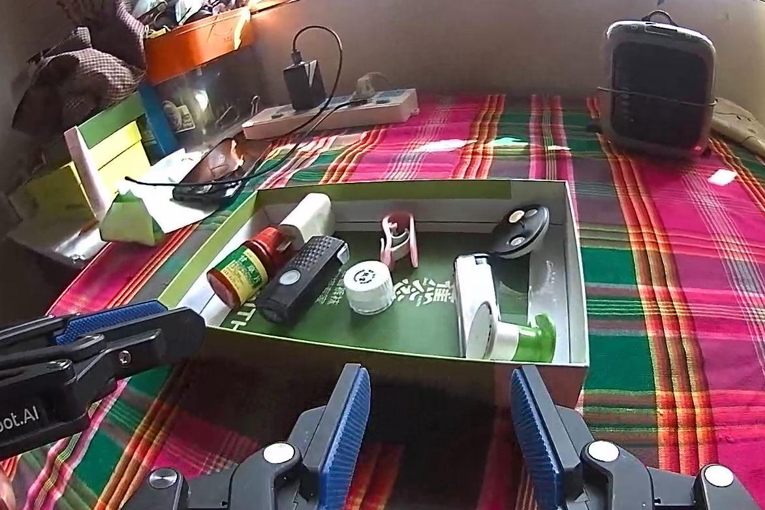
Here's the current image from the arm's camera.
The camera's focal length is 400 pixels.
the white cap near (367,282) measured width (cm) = 2.7
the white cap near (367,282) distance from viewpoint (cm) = 22.2
